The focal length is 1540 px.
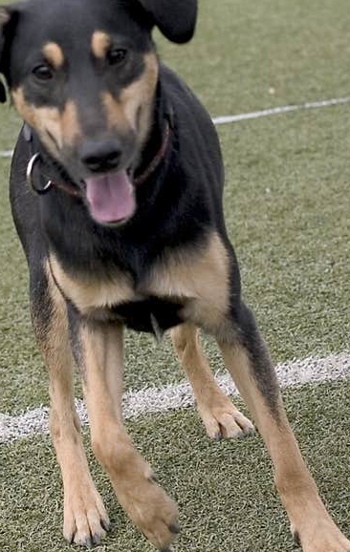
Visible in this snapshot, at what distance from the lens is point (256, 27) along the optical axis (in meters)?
6.85

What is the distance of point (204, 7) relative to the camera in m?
7.37

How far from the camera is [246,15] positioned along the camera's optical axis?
7074 mm

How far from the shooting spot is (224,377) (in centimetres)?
382

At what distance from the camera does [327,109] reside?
5515 mm

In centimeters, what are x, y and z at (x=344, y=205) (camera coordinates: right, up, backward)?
(51, 21, -461)

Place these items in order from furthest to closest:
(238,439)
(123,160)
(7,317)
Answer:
(7,317), (238,439), (123,160)

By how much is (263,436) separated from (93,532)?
1.31 feet

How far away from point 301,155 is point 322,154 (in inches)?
2.8

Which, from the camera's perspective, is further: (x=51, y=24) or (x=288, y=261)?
(x=288, y=261)

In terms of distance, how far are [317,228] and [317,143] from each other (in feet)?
2.54

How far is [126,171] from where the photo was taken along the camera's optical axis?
294cm

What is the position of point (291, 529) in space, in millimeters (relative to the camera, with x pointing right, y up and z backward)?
(221, -482, -2977)

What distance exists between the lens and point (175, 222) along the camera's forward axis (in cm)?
297

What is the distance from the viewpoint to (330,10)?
22.7ft

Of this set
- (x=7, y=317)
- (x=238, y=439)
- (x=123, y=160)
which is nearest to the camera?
(x=123, y=160)

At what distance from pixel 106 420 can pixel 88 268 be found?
1.00ft

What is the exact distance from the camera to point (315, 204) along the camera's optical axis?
15.3ft

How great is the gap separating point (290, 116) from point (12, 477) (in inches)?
97.7

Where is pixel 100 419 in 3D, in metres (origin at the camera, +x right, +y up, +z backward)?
(-0.15, -0.28, -3.06)

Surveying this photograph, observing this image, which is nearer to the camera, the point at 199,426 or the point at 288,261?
the point at 199,426

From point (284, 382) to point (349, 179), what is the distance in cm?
138

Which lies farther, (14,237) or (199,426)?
(14,237)
